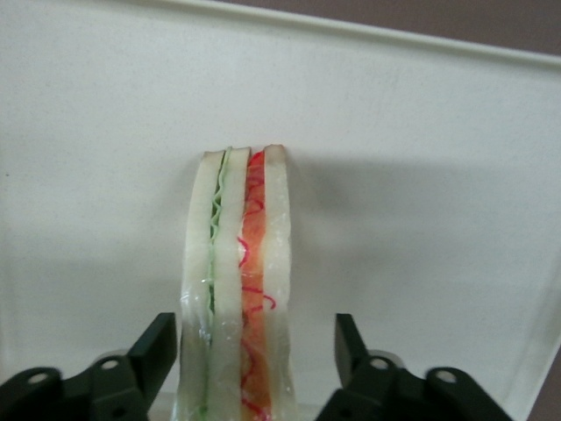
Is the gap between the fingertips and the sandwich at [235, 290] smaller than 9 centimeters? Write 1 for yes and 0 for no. 1
